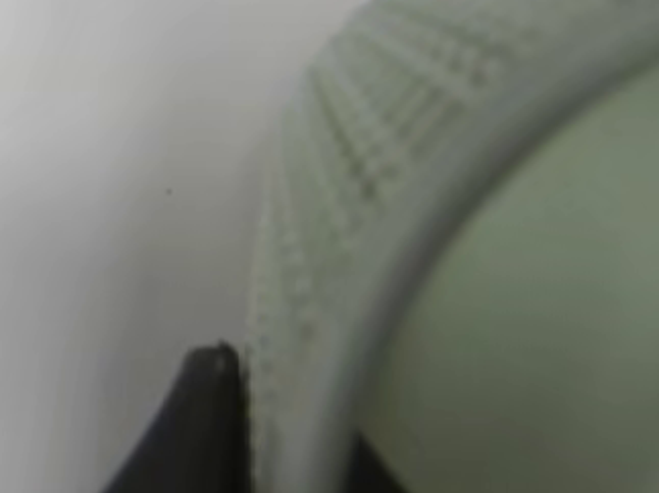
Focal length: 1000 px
Which is the far one, the spot at <39, 106> or the spot at <213, 443>? Reply in plain English. -> Ranking the spot at <39, 106> and the spot at <213, 443> by depth, the farther comes out as the spot at <39, 106>.
Find the distance between the spot at <213, 443> and the spot at <229, 98>. Use centimeters. Reply in plain English. -> Taking depth into account, the spot at <213, 443> and the spot at <229, 98> are 16.3 cm apart.
How far off is the spot at <145, 161> from whoever took this picture? Use centimeters. Reply in plain English. -> The estimated depth of the spot at <145, 161> from the camera is 24.7 cm.
How far is the spot at <39, 106> to the spot at <21, 455>? Use centimeters. Reply in plain English. -> The spot at <39, 106> and the spot at <21, 455> sit about 8.8 cm from each other.
Check: the spot at <149, 186> nearer than 20 cm to camera? -> no
Camera-to-spot at <229, 98> range? Use centimeters. Reply in plain English. -> The camera sees the spot at <229, 98> at a depth of 24.8 cm.
I need to know: is the spot at <21, 455> over 40 cm from the camera? -> no
